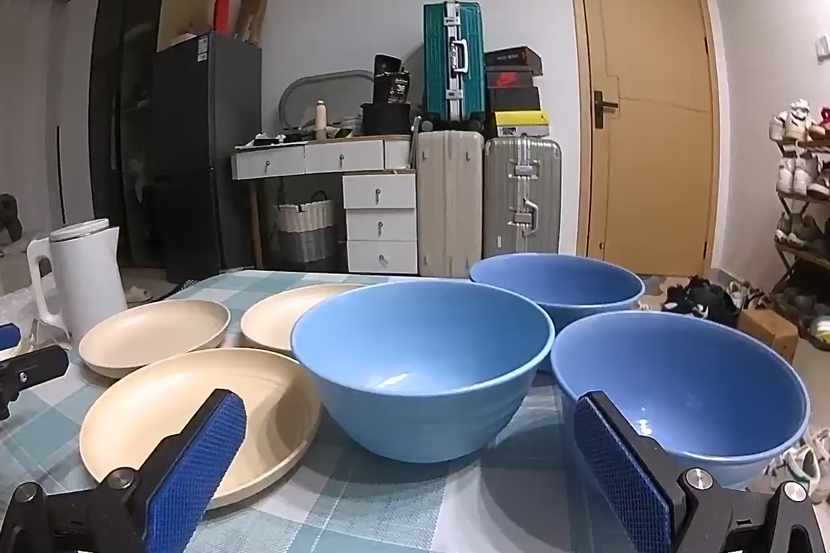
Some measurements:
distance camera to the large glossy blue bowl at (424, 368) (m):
0.315
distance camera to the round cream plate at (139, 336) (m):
0.416
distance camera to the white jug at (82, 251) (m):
0.537
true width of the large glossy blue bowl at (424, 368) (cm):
11.6
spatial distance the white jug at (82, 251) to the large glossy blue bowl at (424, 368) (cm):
65.5
